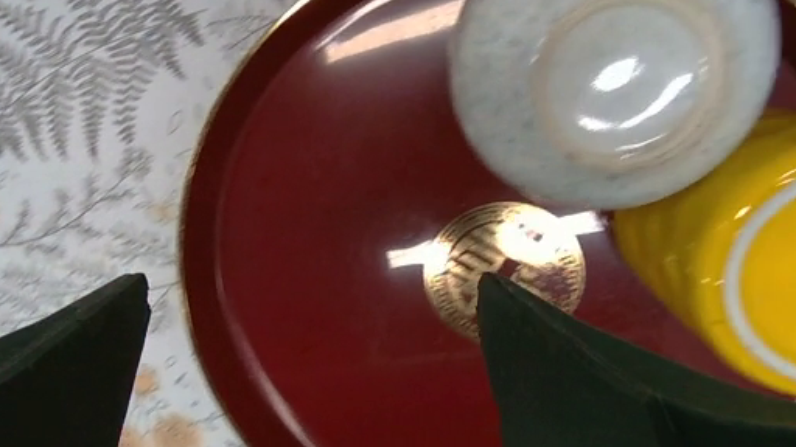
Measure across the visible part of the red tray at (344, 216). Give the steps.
Actual span ~ 18.6 cm
Edge pixels: (205, 370), (565, 213)
Span in the image = sqrt((565 - 205)**2 + (370 - 213)**2) = 393 px
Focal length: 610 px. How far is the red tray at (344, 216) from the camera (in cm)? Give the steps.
Distance from the camera = focal length * actual span / span in the image = 610 * 18.6 / 393 = 28.9 cm
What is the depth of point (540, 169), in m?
0.183
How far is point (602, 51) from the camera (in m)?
0.164
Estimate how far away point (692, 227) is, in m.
0.190
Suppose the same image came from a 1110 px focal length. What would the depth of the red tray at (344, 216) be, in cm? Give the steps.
Distance from the camera = focal length * actual span / span in the image = 1110 * 18.6 / 393 = 52.5 cm
